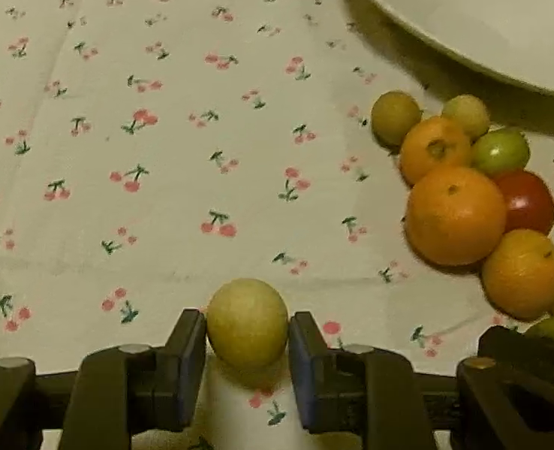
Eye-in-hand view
Prompt: Work out which of the point at (419, 175) and the point at (370, 107) is closer to the camera.
Response: the point at (419, 175)

Prompt: How far does the camera sit from the point at (515, 234), in inches?
Response: 8.5 inches

Prompt: What is the direct line distance between the point at (370, 107) and the point at (162, 61), in inches?
Response: 4.3 inches

Prompt: How far is the point at (425, 287) from me, looking through this camera, in inches?
Response: 8.5 inches

Prompt: Estimate the camera's range to the point at (552, 8). [inches]
Response: 14.6 inches

Prompt: Compute the norm of the vector from the point at (419, 175) to the point at (425, 287). [inches]
Response: 2.1 inches

Prompt: How much distance separates the camera from the point at (345, 167), in inches?
Response: 9.8 inches

Prompt: Guess how far the point at (162, 61) is from the lens. [inches]
Response: 11.0 inches

